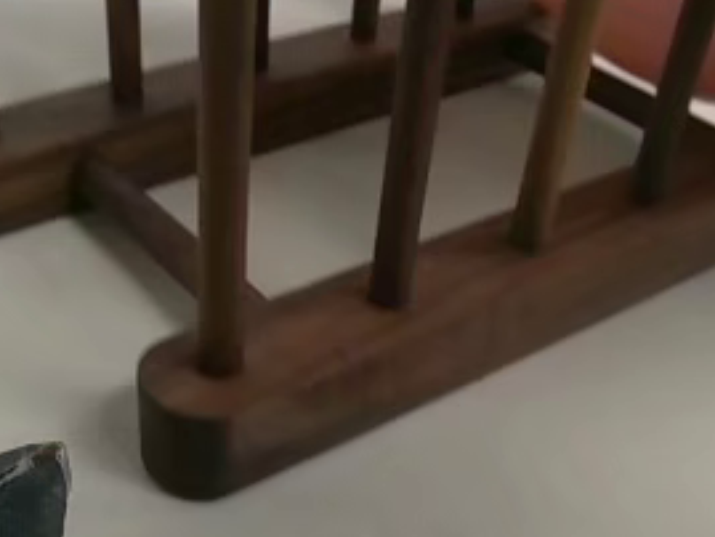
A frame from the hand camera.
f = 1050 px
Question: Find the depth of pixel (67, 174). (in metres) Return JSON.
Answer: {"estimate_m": 0.245}

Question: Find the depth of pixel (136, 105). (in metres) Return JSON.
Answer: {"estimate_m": 0.259}

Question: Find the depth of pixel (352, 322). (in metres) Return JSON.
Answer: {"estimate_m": 0.196}

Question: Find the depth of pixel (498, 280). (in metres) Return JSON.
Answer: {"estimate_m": 0.214}

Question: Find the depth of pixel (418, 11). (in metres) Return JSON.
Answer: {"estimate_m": 0.170}

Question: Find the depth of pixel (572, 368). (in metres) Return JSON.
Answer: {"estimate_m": 0.219}

